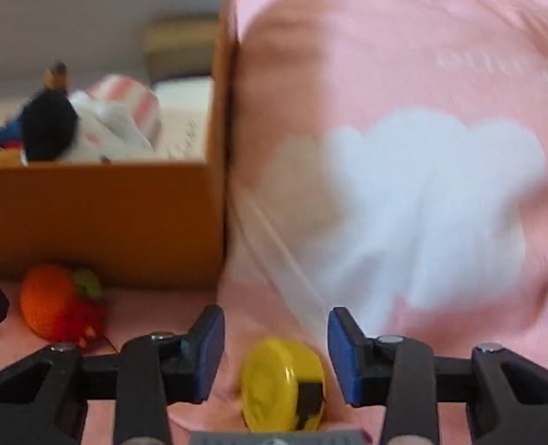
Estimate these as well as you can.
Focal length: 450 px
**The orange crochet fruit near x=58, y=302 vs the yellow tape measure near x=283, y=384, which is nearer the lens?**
yellow tape measure

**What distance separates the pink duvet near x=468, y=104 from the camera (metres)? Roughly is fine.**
0.19

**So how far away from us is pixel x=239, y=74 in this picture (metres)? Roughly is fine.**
0.31

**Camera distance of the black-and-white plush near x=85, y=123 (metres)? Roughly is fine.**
0.23

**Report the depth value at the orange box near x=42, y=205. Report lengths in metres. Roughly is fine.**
0.20

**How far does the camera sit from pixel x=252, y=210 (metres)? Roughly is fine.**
0.23

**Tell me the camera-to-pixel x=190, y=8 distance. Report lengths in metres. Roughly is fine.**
0.33

